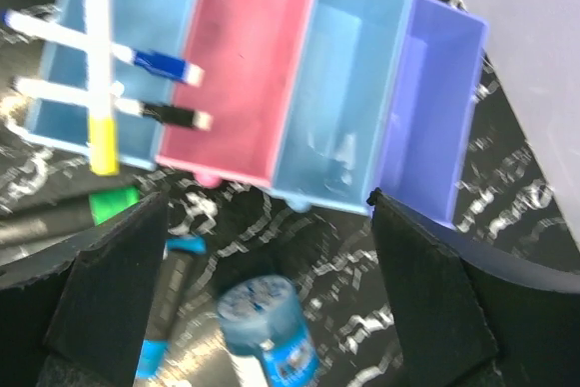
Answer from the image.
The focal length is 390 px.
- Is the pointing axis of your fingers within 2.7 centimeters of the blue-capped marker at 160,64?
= no
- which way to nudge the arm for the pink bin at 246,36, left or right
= left
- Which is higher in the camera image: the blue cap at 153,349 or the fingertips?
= the fingertips
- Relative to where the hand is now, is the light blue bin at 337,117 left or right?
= right
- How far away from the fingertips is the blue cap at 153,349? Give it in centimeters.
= 22.0
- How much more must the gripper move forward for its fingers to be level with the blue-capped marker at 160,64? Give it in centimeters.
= 10.5
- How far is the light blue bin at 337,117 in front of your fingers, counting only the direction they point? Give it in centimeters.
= 16.7
